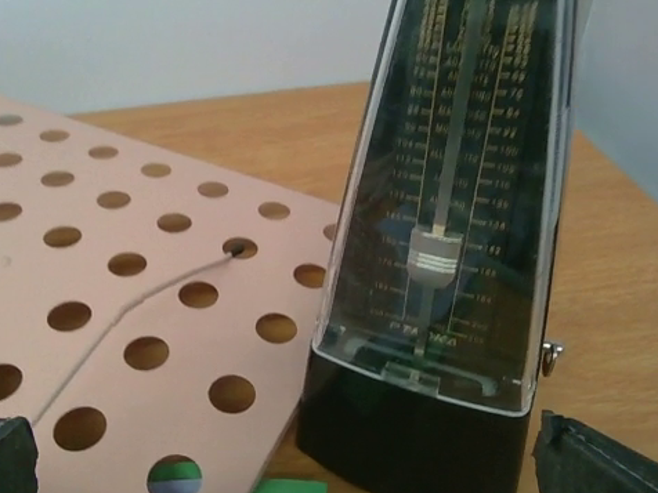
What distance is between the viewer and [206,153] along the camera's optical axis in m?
0.444

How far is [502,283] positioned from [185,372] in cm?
13.5

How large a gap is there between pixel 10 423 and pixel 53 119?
355 mm

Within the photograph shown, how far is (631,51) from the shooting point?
45.5 cm

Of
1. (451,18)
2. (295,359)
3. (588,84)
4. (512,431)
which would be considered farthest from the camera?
(588,84)

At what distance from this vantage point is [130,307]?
251 millimetres

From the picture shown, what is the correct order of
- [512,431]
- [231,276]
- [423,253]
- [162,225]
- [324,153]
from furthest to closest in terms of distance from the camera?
1. [324,153]
2. [162,225]
3. [231,276]
4. [512,431]
5. [423,253]

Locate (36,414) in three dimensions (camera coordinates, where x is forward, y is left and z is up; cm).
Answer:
(20.0, 11.4, -6.6)

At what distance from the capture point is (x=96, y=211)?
0.995 ft

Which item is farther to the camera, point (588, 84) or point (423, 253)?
point (588, 84)

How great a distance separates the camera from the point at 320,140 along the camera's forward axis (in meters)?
0.458

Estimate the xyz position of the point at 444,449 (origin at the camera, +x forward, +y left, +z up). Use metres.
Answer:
(0.196, -0.041, -0.073)

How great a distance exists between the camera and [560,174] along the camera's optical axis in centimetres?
15.4

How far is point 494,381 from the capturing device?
0.615 ft

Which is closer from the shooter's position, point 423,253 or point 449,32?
point 449,32

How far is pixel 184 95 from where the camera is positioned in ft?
1.713

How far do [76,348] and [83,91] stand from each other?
0.356m

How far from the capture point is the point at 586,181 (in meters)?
0.406

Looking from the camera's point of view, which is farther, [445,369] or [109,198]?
[109,198]

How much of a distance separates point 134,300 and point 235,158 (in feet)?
0.688

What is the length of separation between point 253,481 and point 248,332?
0.073 meters

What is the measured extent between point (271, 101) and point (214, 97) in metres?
0.058

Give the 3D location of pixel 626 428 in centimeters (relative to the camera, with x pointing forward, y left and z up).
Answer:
(25.1, -13.2, -8.1)
